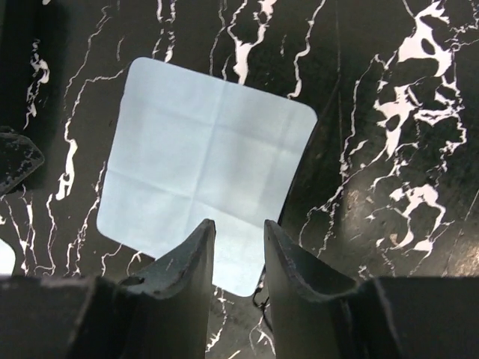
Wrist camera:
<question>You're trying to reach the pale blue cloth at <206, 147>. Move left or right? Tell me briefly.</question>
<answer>I'd say left.</answer>
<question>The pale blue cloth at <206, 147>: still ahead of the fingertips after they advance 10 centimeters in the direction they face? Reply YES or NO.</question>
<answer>NO</answer>
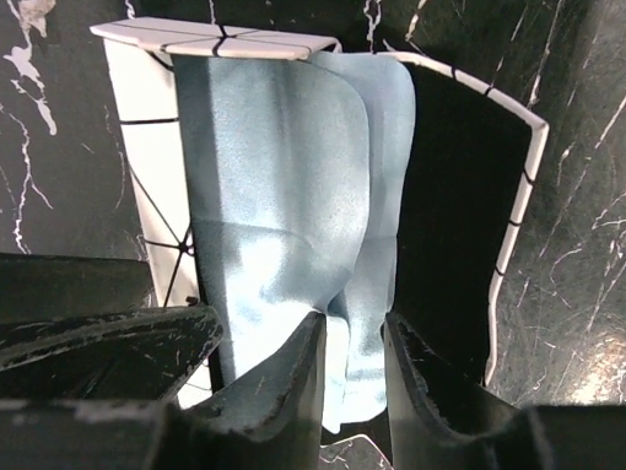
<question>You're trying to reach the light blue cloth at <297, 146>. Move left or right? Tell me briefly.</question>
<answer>I'd say left.</answer>
